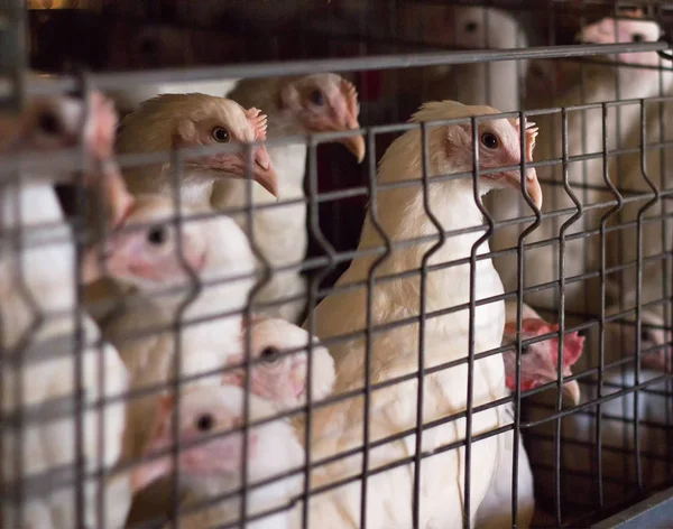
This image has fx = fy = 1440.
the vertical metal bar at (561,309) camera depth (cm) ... 88.6
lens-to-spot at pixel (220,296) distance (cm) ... 86.6
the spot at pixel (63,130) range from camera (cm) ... 68.3
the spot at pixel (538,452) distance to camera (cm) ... 118.2
